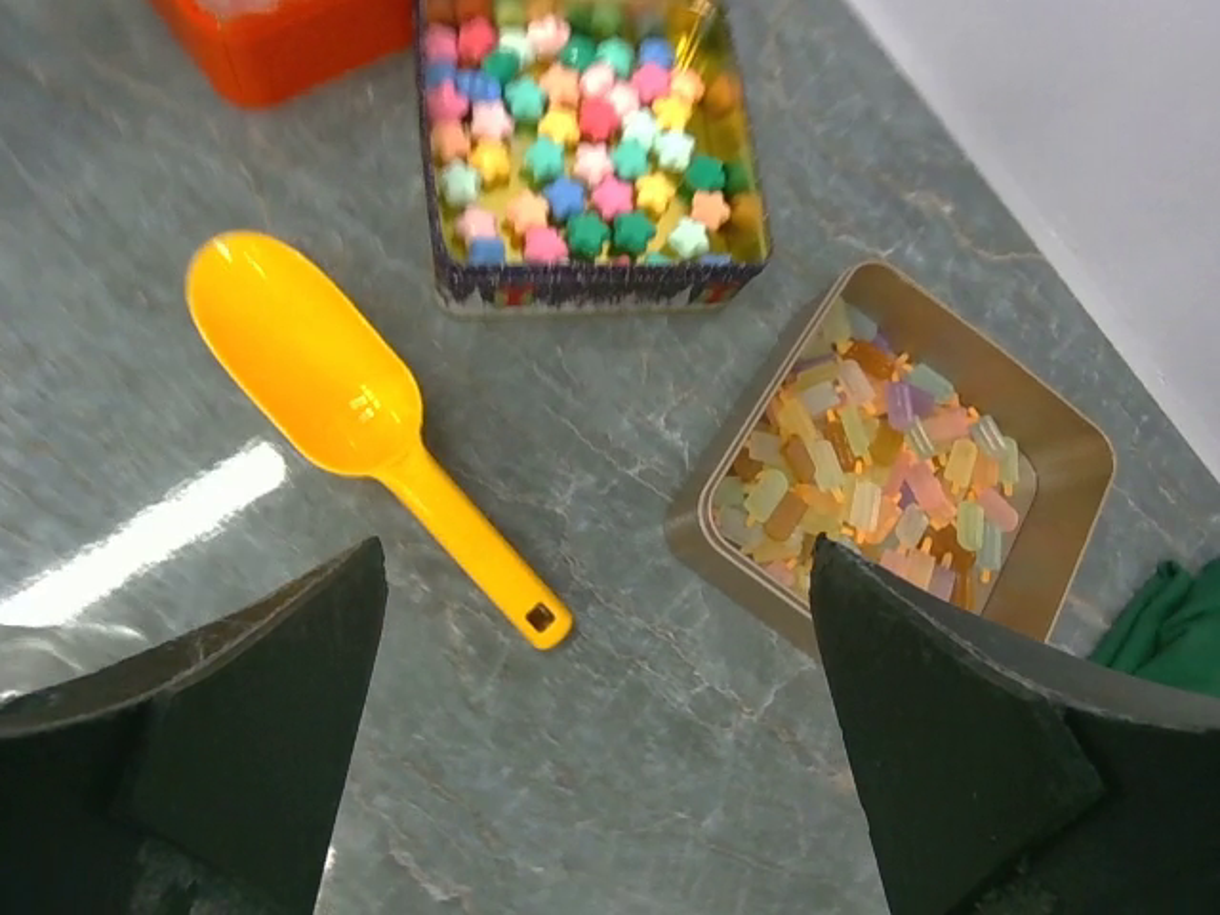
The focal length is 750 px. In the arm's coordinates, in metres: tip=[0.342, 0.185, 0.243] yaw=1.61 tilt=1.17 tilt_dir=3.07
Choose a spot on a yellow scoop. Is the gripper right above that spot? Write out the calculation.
Yellow scoop: pixel (286, 332)
Where the gripper would land: (489, 632)
Offset right in the image ≈ -0.099 m
Offset up in the image ≈ 0.129 m
Image right, in the arm's axes = (cos(yaw), sin(yaw)) = (cos(1.61), sin(1.61)) = (-0.039, 0.999)
Image up, in the arm's axes = (-sin(yaw), cos(yaw)) = (-0.999, -0.039)
Move = offset right · image right + offset up · image up = -0.099 · (-0.039, 0.999) + 0.129 · (-0.999, -0.039) = (-0.125, -0.104) m
New position = tip + move = (0.342, 0.185) + (-0.125, -0.104) = (0.217, 0.081) m
Length of the move = √((-0.125)² + (-0.104)²) = 0.163 m
Lined up (within 0.02 m)? 0.163 ≥ 0.02, so no
